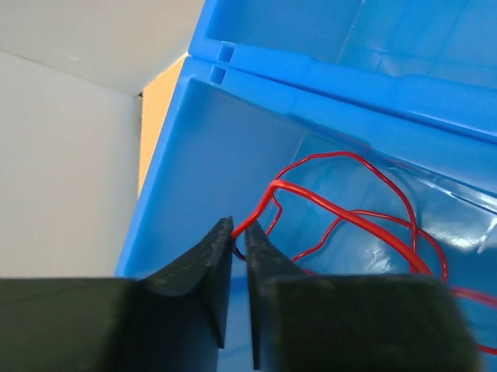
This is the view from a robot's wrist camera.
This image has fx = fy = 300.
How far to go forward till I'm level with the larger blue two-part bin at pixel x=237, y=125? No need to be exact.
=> about 73 mm
